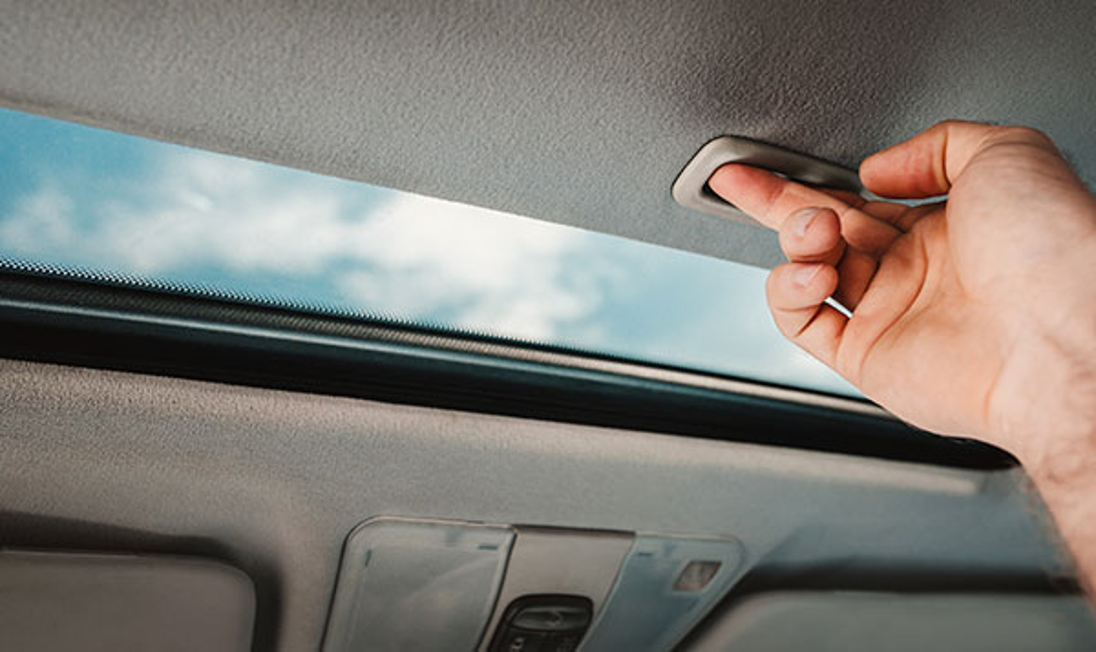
1. Along the viewing direction, how far away is the recessed handle grip, in centimetres?
~40.5 centimeters.
